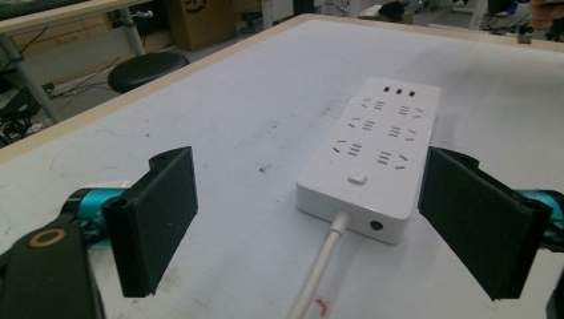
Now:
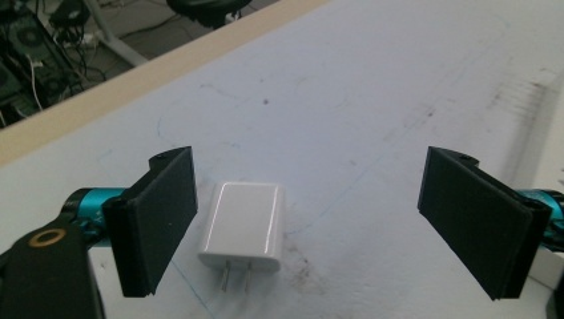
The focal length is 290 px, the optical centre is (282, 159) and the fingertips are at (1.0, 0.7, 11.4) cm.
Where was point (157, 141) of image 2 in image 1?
[48, 174]
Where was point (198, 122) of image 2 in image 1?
[88, 156]
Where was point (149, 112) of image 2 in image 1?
[48, 155]
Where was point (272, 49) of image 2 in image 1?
[163, 100]
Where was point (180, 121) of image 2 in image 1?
[72, 157]
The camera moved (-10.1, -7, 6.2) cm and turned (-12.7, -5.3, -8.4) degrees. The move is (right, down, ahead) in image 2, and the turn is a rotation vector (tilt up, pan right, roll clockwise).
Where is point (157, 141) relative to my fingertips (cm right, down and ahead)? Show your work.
In image 1: (48, 174)
Lens distortion: small
With the camera's turn undone = (48, 174) rotated by (12.7, 5.3, 8.4) degrees = (89, 79)
Shift in x = 89 - 157 = -68 px
Pixels from centre = 89 - 282 = -193 px
Depth = (focal length * move right - pixels from centre * move ahead) / shift = (290 * (-10.1) - (-193) * 6.2) / (-68) = (-2929 - (-1196.6)) / (-68) = -1732.4 / (-68) = 25.5 cm
Right of the camera = (x - centre x) * depth / focal length = (157 - 282) * 25.5 / 290 = -11.0 cm
Down from the camera = (y - centre y) * depth / focal length = (141 - 159) * 25.5 / 290 = -1.6 cm
From the fingertips = (right, down, depth) - fingertips = (-11.0, -1.6, 25.5) - (1.0, 0.7, 11.4) = (-12.0, -2.3, 14.1) cm
Between the fingers? no
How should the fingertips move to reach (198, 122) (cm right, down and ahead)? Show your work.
In image 1: (88, 156)
Lens distortion: small
With the camera's turn undone = (88, 156) rotated by (12.7, 5.3, 8.4) degrees = (125, 66)
Shift in x = 125 - 198 = -73 px
Pixels from centre = 125 - 282 = -157 px
Depth = (focal length * move right - pixels from centre * move ahead) / shift = (290 * (-10.1) - (-157) * 6.2) / (-73) = (-2929 - (-973.4)) / (-73) = -1955.6 / (-73) = 26.8 cm
Right of the camera = (x - centre x) * depth / focal length = (198 - 282) * 26.8 / 290 = -7.8 cm
Down from the camera = (y - centre y) * depth / focal length = (122 - 159) * 26.8 / 290 = -3.4 cm
From the fingertips = (right, down, depth) - fingertips = (-7.8, -3.4, 26.8) - (1.0, 0.7, 11.4) = (-8.8, -4.1, 15.4) cm
Between the fingers? no
